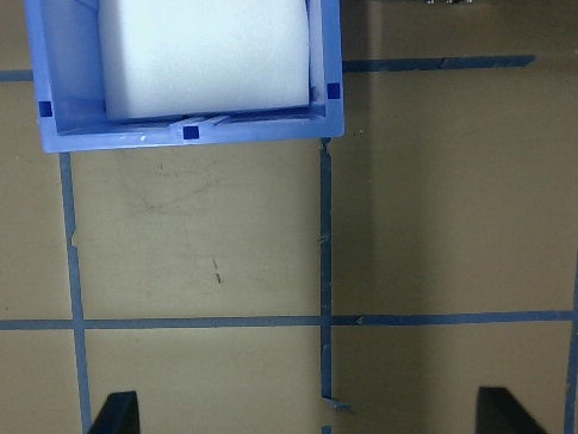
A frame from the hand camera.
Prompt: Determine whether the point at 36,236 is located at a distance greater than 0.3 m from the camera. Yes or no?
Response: yes

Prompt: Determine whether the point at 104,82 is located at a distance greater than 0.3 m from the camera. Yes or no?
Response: yes

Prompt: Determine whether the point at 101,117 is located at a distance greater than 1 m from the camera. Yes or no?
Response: no

